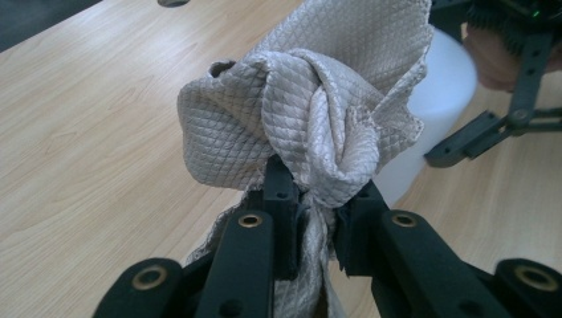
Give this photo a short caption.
Black gripper holding a grey quilted cloth
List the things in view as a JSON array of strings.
["grey quilted cloth", "black gripper jaws", "white rounded object", "second black gripper", "wood-grain surface"]
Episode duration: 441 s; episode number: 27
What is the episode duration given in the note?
The episode duration is 441 s.
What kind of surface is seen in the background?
A light wood-grain surface
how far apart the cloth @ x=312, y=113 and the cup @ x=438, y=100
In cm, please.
8.5 centimeters
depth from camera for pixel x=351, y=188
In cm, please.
8.0 centimeters
